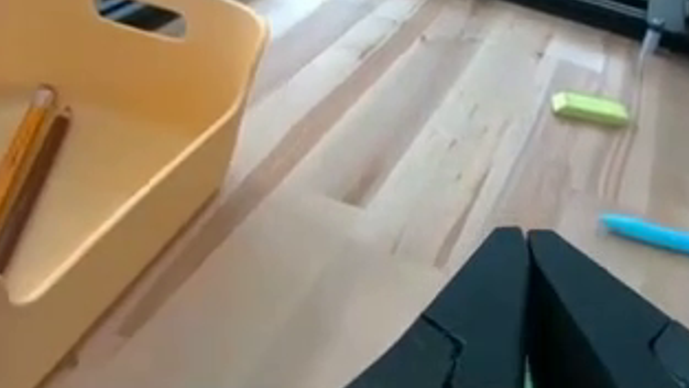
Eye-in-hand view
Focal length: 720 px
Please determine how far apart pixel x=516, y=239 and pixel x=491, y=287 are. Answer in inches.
0.7in.
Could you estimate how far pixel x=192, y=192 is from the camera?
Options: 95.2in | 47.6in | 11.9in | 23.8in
11.9in
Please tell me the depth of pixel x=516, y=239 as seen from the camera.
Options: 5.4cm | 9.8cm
9.8cm
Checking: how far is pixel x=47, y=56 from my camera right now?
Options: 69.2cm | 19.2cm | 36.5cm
36.5cm
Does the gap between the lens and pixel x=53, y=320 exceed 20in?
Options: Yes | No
No
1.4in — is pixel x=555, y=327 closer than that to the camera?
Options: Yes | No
No
